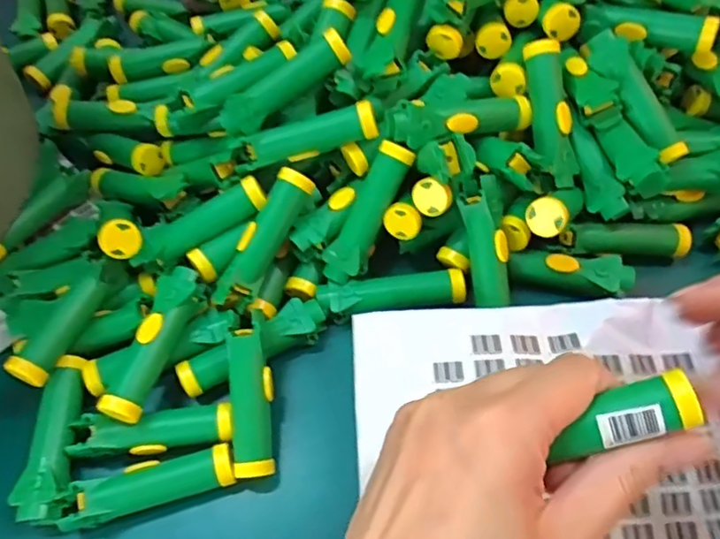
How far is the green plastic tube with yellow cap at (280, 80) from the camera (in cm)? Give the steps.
Edge pixels: (223, 129), (344, 42)
Physical size ≈ 8.3 cm
Apparent size = √((344 - 223)² + (129 - 42)²) = 149 px
Focal length ≈ 610 px
Distance = focal length · physical size / apparent size = 610 · 8.3 / 149 = 34.0 cm
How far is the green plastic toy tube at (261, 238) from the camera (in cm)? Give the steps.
Edge pixels: (298, 172), (223, 305)
Physical size ≈ 8.2 cm
Apparent size = √((298 - 223)² + (305 - 172)²) = 153 px
Distance = focal length · physical size / apparent size = 610 · 8.2 / 153 = 32.7 cm
